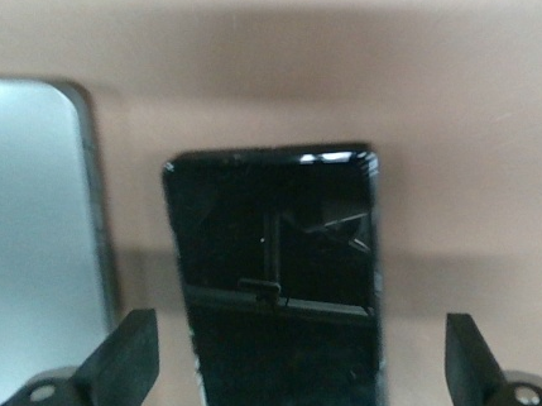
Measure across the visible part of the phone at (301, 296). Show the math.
True size ≈ 7.0 cm
Endpoints: (186, 301), (379, 294)
Apparent size = √((379 - 186)² + (301 - 294)²) = 193 px
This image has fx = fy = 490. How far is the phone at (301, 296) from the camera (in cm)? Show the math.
Depth = focal length × true size / apparent size = 490 × 7.0 / 193 = 17.8 cm
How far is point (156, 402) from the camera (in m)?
0.204
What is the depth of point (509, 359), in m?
0.191
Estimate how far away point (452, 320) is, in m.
0.140
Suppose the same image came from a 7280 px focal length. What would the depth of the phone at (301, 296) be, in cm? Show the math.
Depth = focal length × true size / apparent size = 7280 × 7.0 / 193 = 264.0 cm
